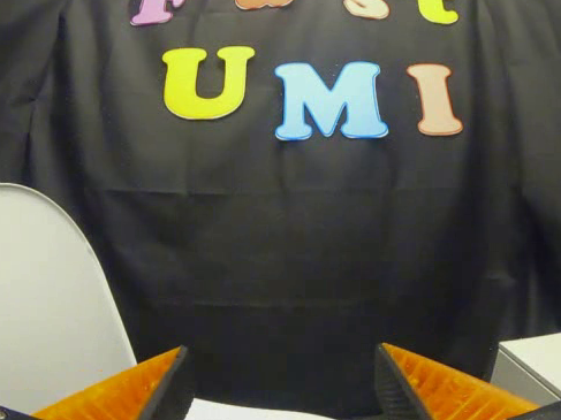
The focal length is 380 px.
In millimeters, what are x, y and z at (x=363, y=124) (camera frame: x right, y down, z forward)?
(272, -319, 1186)

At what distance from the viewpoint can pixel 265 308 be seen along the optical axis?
116.7 cm

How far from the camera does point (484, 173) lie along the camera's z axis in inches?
45.79

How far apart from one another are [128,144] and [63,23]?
69.9 cm

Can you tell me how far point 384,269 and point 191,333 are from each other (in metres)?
0.67

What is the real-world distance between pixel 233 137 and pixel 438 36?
89.0 centimetres

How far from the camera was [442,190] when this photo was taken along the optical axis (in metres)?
1.18

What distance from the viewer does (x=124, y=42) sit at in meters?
1.16

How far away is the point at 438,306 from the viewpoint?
1185 mm

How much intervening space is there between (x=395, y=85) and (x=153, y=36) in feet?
2.92

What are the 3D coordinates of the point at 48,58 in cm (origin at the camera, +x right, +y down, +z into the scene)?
(-90.3, -66.2, 115.1)

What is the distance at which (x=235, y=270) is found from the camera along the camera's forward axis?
116.8 centimetres

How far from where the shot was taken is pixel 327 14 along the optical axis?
1.20m

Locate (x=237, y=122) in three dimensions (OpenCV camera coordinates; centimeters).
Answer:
(-13.8, -32.4, 118.4)

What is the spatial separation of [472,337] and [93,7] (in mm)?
2051

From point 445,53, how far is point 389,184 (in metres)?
0.62

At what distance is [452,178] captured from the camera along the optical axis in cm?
118.3

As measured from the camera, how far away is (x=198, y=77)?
118.7 cm
